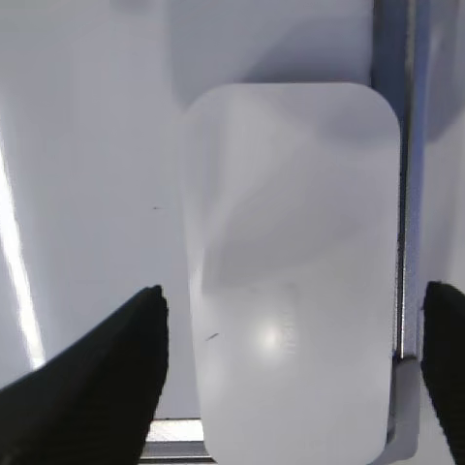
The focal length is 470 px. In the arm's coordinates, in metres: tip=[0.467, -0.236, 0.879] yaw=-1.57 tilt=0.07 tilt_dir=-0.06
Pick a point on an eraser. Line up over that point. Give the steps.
Eraser: pixel (291, 263)
Going straight down, the gripper lands at: (291, 268)
Gap right in the picture ≈ 0.000 m
Gap up in the picture ≈ 0.002 m
Picture right, in the arm's axes = (cos(yaw), sin(yaw)) = (cos(-1.57), sin(-1.57)) = (0.001, -1.000)
Picture up, in the arm's axes = (-sin(yaw), cos(yaw)) = (1.000, 0.001)
Move = gap right × picture right + gap up × picture up = 0.000 × (0.001, -1.000) + 0.002 × (1.000, 0.001) = (0.002, 0.000) m
Target = tip + move = (0.467, -0.236) + (0.002, 0.000) = (0.469, -0.236) m
Distance to move = √(0.002² + 0.000²) = 0.002 m
Lined up to begin with (within 0.02 m)? 0.002 < 0.02, so yes
